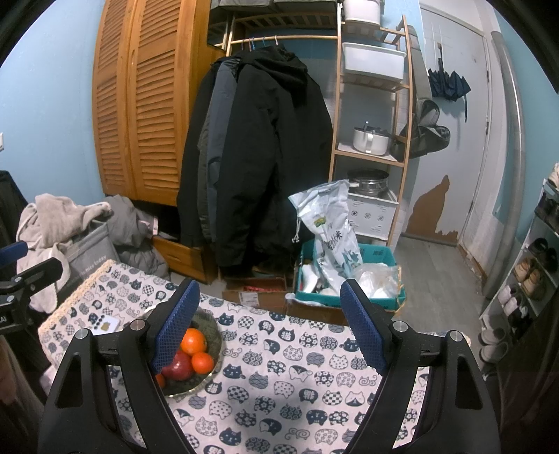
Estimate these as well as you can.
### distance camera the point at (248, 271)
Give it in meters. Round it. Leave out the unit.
1.01

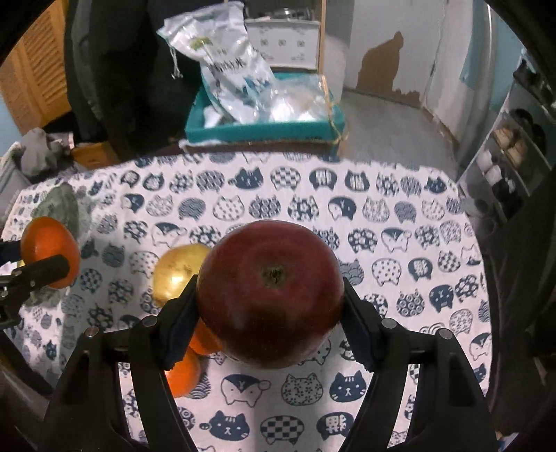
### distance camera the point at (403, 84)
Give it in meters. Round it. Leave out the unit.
1.10

